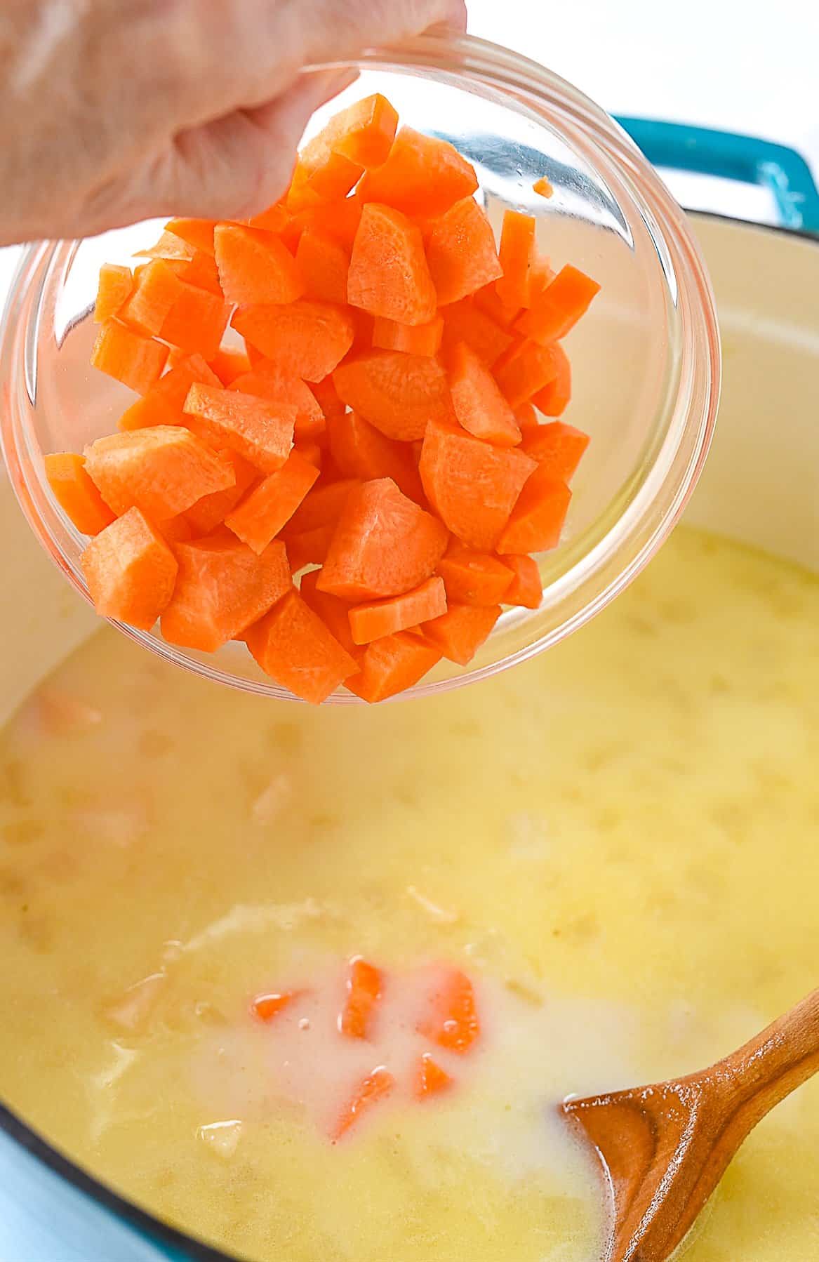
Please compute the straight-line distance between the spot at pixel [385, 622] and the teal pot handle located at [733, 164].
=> 8.2 in
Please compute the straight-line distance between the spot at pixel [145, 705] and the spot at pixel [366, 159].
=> 7.3 in
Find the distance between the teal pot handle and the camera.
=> 21.7 in
